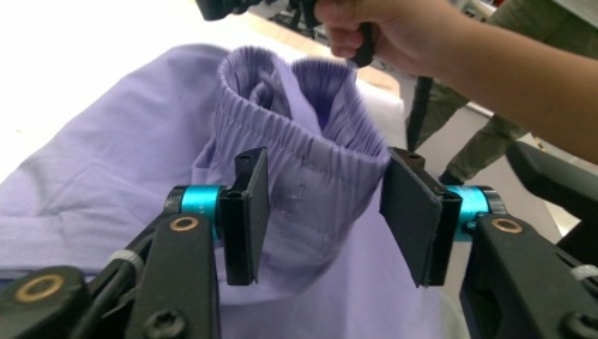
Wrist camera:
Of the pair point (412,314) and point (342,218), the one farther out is point (412,314).
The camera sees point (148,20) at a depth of 30 centimeters.
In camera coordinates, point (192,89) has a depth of 21 centimeters.
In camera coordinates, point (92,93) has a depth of 19 centimeters.
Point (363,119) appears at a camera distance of 13 centimeters.
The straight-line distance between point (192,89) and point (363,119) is 13 centimeters.
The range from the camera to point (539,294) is 5 centimeters.
